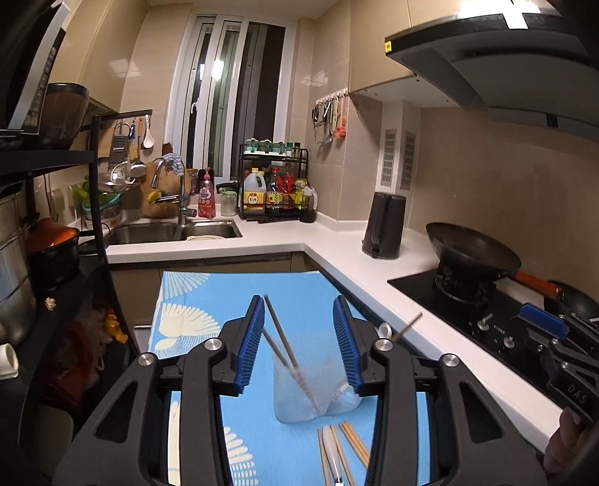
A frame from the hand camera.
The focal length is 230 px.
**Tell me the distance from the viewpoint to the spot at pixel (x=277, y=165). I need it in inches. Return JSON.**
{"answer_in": 52.4}

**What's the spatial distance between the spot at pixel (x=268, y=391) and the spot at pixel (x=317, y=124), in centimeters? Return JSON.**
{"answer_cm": 127.8}

